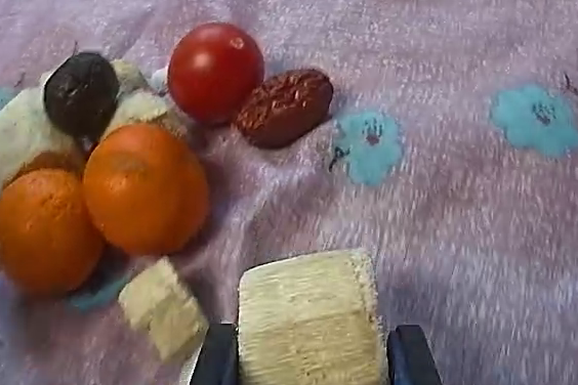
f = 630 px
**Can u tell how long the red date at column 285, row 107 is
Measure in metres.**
0.029 metres

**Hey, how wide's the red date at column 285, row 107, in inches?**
0.8 inches

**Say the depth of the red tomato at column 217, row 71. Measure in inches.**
6.9 inches

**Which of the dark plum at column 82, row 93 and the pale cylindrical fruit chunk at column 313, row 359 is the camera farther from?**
The dark plum

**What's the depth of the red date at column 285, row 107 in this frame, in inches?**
6.9 inches

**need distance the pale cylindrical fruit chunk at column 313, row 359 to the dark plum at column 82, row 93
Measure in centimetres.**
11.0 centimetres

